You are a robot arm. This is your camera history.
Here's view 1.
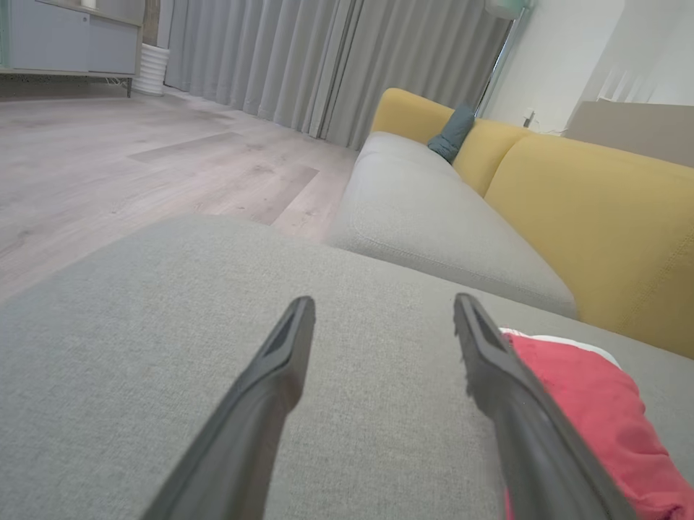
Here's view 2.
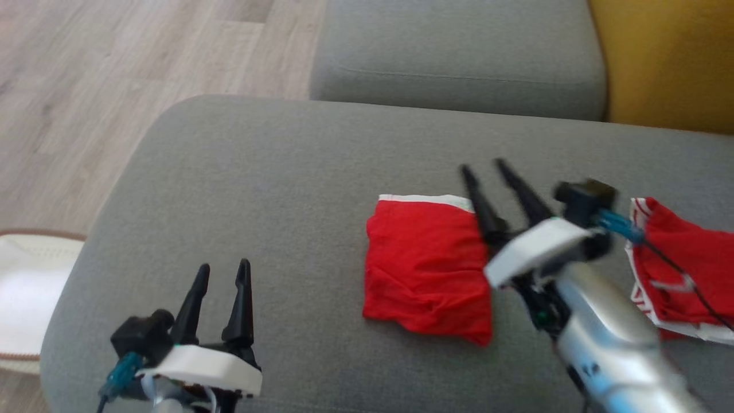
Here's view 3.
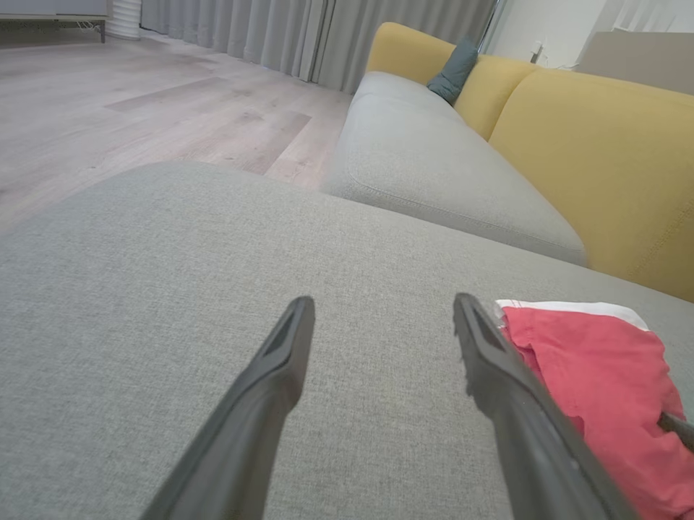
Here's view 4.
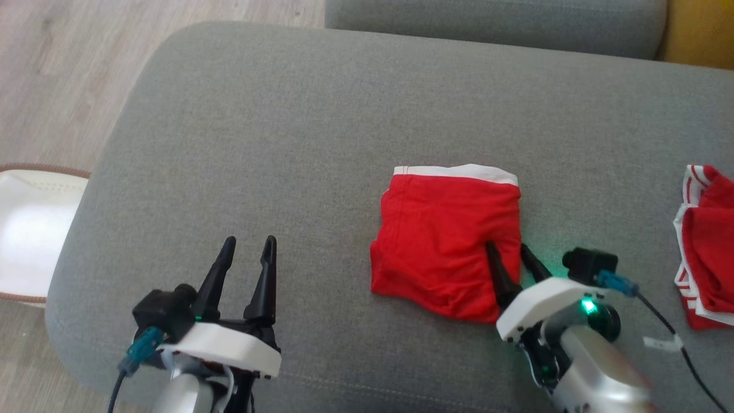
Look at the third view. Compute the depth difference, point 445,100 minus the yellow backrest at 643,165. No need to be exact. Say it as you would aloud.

One hundred sixty-one centimetres.

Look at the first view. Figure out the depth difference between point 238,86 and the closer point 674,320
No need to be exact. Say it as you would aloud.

Three hundred eight centimetres.

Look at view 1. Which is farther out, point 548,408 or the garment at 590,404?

The garment at 590,404.

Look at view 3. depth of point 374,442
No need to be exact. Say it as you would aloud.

Nineteen centimetres.

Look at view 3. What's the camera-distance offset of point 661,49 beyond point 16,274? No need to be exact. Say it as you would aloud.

Eighty-three centimetres.

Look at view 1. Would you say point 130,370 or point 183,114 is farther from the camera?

Point 183,114.

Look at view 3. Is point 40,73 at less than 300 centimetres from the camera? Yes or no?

Yes.

